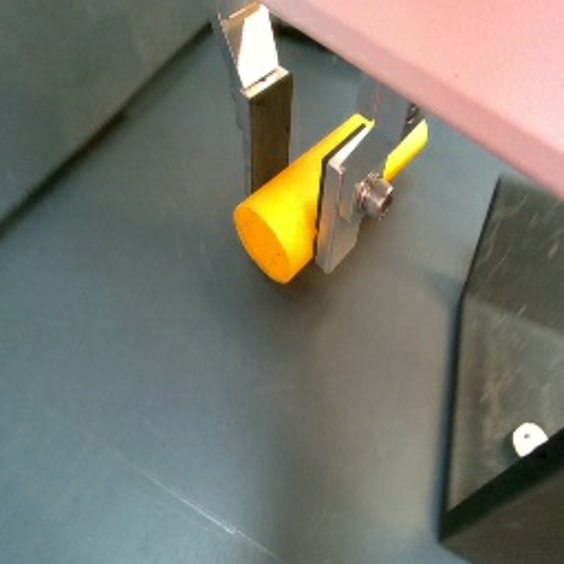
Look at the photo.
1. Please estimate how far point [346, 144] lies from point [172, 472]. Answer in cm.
10.0
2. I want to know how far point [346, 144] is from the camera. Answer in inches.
4.2
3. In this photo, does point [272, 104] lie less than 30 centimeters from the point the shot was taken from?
yes
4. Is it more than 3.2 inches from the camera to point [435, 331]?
yes
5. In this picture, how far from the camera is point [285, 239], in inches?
5.0
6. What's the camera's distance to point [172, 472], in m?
0.118
